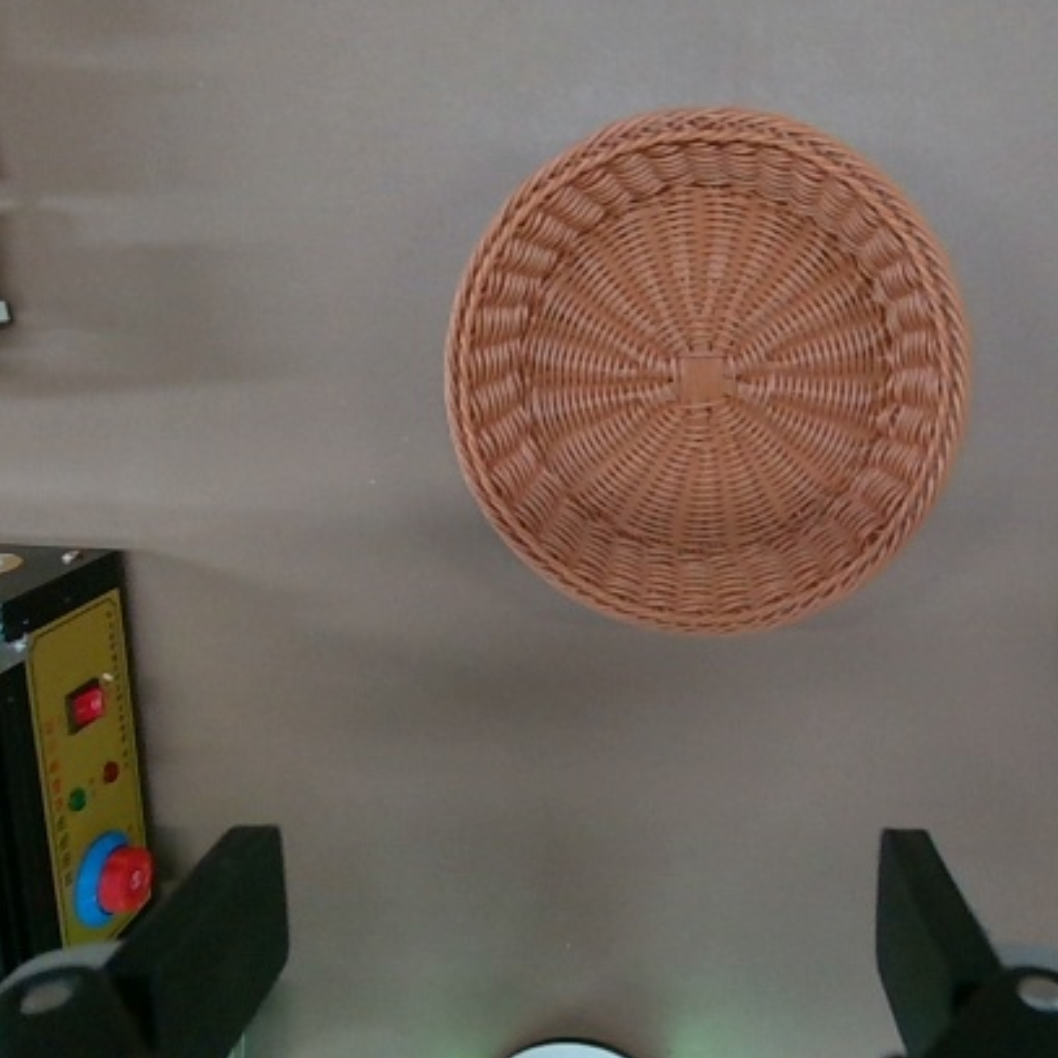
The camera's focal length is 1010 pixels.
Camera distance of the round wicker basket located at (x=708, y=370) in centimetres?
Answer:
It's about 60.3cm away.
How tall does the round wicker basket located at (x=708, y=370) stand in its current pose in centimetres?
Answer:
It stands 6.0cm high.
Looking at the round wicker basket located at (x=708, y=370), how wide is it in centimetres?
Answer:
Approximately 28.9cm.
